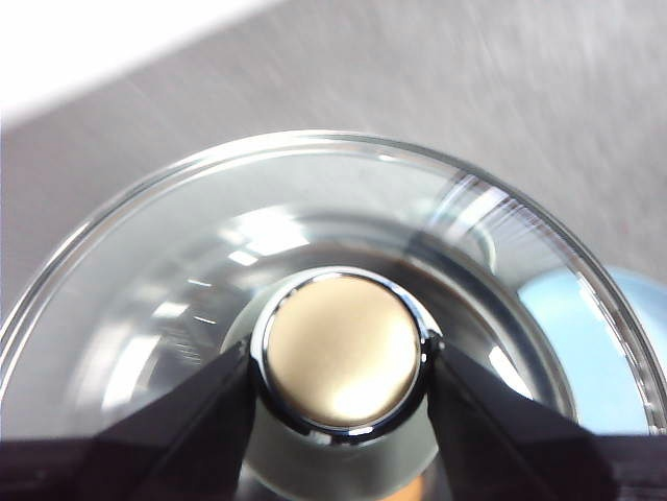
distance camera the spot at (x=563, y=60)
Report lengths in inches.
24.2 inches
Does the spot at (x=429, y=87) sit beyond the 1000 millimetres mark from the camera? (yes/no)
no
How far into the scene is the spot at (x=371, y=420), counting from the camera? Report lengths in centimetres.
10.3 centimetres
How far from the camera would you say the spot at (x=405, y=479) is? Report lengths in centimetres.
12.3 centimetres
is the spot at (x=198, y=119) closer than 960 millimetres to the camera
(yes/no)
yes
